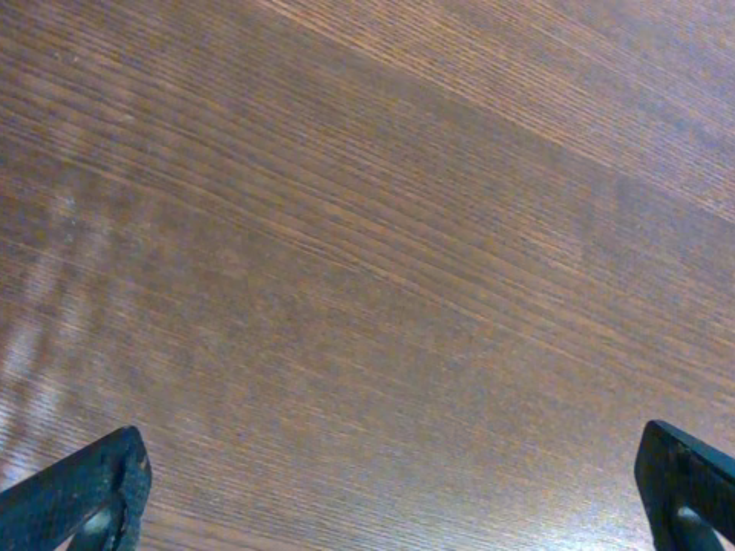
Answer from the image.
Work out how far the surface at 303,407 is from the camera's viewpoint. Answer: 255mm.
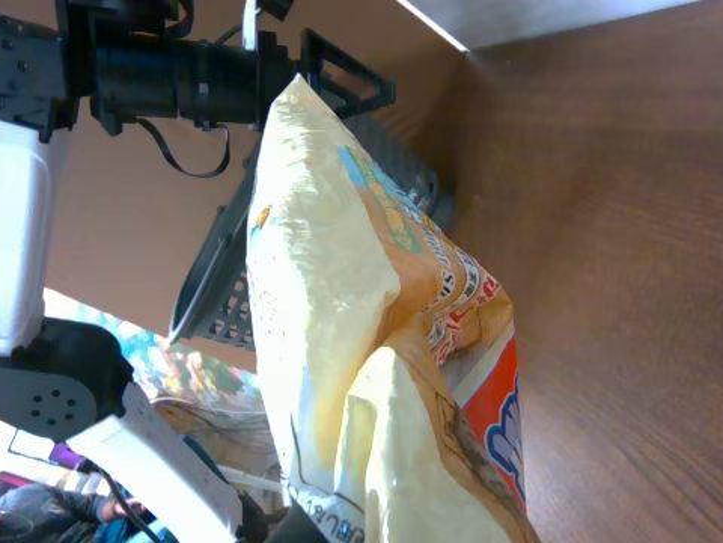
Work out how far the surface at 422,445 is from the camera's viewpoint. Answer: 73mm.
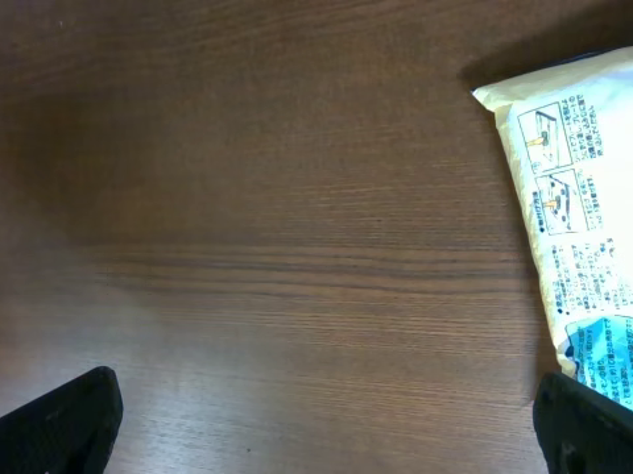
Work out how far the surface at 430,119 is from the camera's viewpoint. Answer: 260mm.
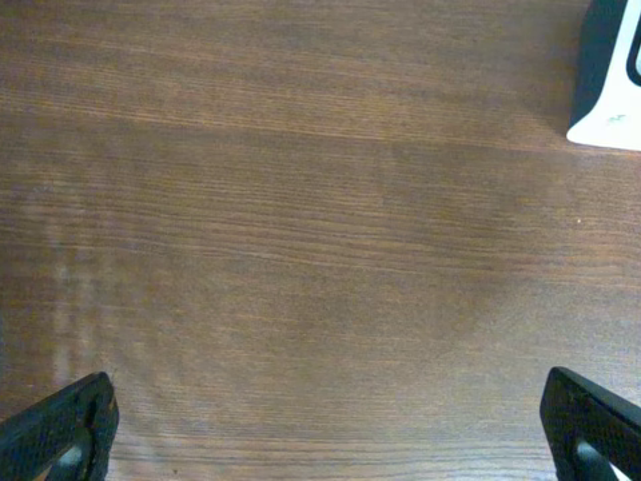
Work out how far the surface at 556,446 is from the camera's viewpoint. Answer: 87mm.
